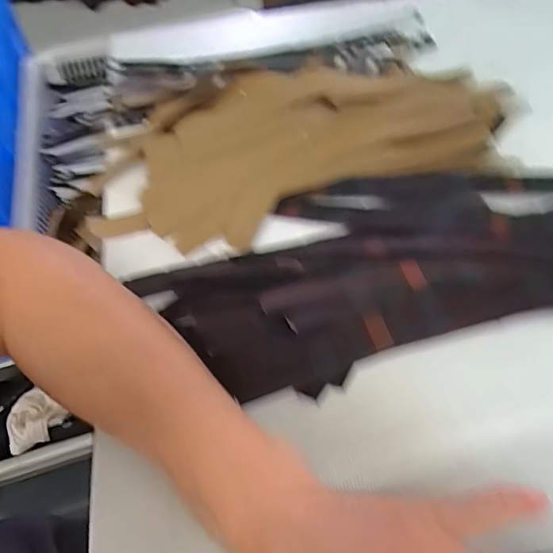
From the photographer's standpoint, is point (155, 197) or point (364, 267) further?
point (155, 197)

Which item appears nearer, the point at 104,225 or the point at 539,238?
the point at 539,238

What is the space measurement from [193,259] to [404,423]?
0.559ft

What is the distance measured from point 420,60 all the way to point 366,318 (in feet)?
1.213

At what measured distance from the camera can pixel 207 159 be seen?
1.188ft

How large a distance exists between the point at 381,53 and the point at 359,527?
0.388 meters

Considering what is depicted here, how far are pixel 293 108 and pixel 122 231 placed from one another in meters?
0.157

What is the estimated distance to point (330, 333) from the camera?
266 millimetres

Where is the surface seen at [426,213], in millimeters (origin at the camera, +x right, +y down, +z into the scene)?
(101, -42, 327)

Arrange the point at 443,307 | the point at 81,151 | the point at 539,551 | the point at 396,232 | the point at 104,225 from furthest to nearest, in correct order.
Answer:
1. the point at 81,151
2. the point at 104,225
3. the point at 396,232
4. the point at 443,307
5. the point at 539,551

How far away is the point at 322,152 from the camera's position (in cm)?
36.3

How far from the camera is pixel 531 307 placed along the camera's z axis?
11.36 inches

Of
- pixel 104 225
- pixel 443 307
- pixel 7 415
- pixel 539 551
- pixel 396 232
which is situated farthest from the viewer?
pixel 7 415

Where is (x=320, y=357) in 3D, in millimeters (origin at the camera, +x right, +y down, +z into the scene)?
(25, 45, 266)

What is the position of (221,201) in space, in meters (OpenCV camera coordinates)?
(-0.040, -0.055, 0.352)

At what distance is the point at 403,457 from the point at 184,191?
0.753 ft

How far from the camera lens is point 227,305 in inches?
11.18

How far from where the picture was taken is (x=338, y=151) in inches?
14.27

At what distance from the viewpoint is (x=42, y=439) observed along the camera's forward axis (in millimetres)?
794

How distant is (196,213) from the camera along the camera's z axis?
1.148 feet

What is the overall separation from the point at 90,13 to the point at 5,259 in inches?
76.81

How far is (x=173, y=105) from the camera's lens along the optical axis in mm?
394

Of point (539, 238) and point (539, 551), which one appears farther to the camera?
point (539, 238)
